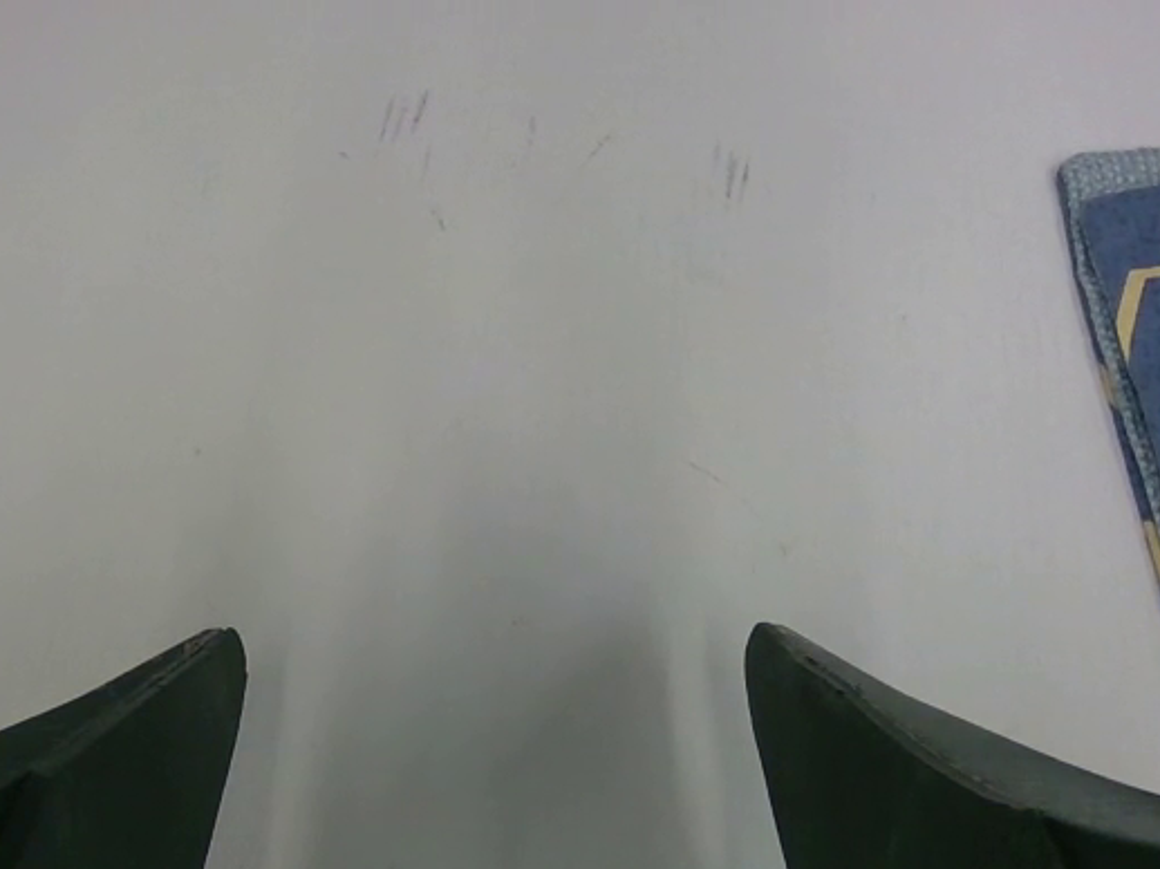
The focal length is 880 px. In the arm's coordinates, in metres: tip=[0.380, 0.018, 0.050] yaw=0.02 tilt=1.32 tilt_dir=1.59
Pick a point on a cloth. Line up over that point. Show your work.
Cloth: at (1140, 334)
Where the gripper would land: (494, 703)
Error right in the image ~ 0.152 m
Error up in the image ~ 0.084 m
Image right, in the arm's axes = (cos(yaw), sin(yaw)) = (cos(0.02), sin(0.02)) = (1.000, 0.020)
Image up, in the arm's axes = (-sin(yaw), cos(yaw)) = (-0.020, 1.000)
Move = error right * image right + error up * image up = 0.152 * (1.000, 0.020) + 0.084 * (-0.020, 1.000) = (0.150, 0.087) m
New position = tip + move = (0.380, 0.018) + (0.150, 0.087) = (0.530, 0.105) m
Length of the move = sqrt(0.150**2 + 0.087**2) = 0.173 m
Lined up to begin with (within 0.02 m)? 0.173 >= 0.02, so no
